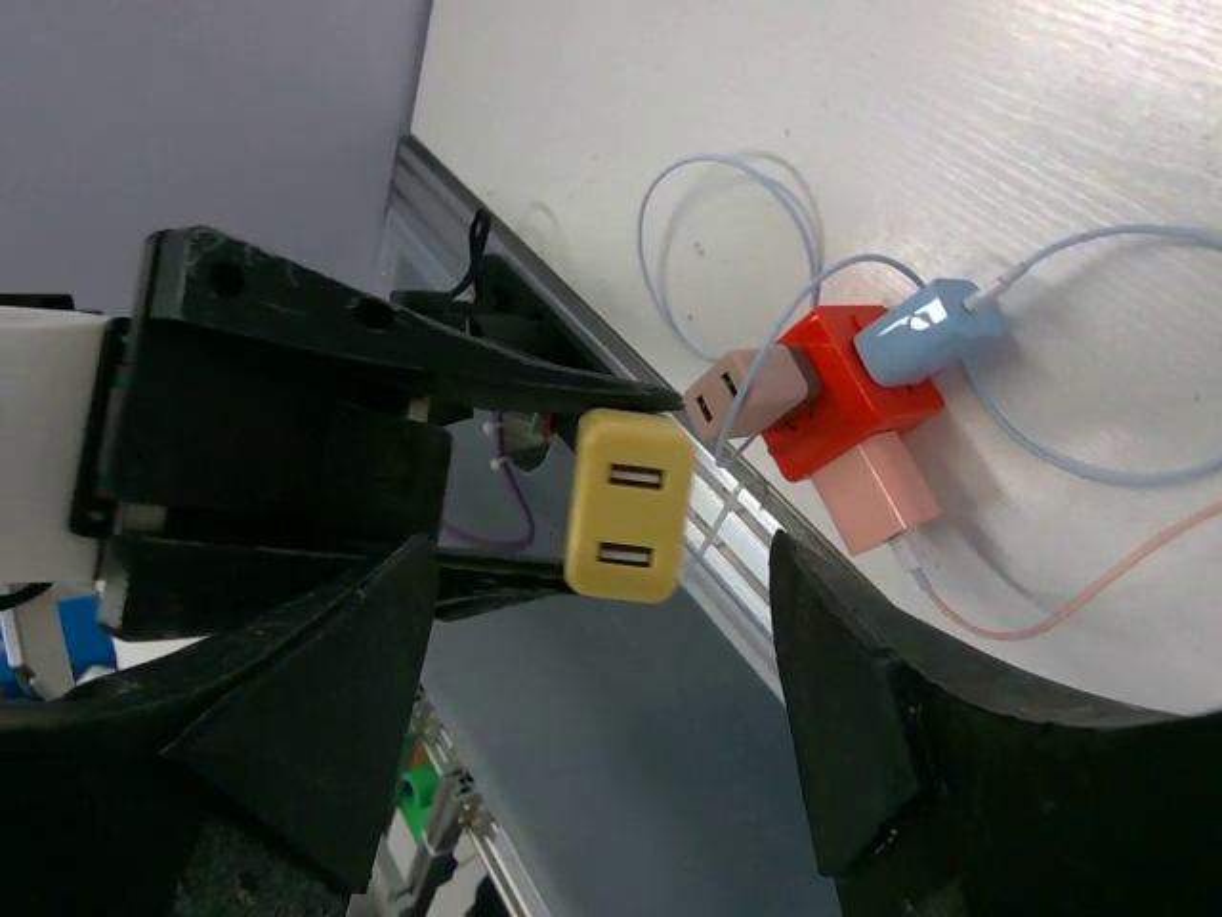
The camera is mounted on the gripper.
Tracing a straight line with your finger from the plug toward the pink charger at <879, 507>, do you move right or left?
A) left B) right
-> B
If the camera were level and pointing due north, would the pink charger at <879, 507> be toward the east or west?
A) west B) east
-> B
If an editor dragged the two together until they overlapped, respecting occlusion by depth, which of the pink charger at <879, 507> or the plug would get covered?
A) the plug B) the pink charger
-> B
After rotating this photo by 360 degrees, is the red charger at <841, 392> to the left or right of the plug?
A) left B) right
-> B
